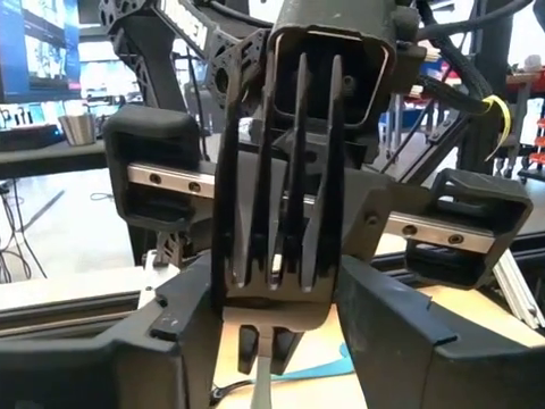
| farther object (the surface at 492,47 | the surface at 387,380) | The surface at 492,47 |
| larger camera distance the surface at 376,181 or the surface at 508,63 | The surface at 508,63 |
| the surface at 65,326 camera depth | 43 cm |
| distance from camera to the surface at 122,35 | 40 cm |
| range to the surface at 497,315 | 45 cm |
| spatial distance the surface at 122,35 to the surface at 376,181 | 38 cm |
